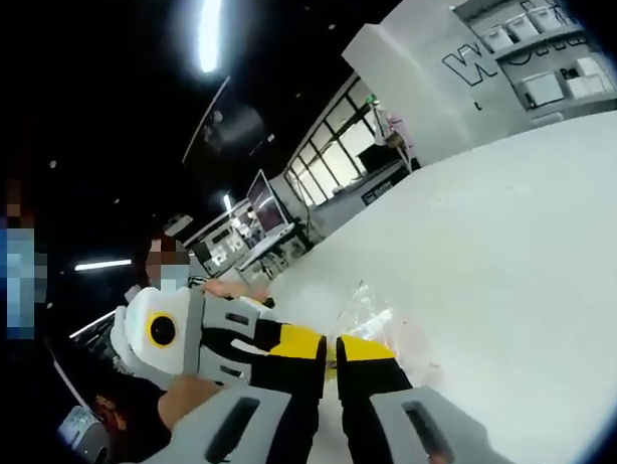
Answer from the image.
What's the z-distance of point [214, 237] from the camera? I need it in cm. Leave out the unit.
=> 560.2
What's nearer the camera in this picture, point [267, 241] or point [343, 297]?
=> point [343, 297]
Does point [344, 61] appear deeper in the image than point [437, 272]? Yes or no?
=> yes
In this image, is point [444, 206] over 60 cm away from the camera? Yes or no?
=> no
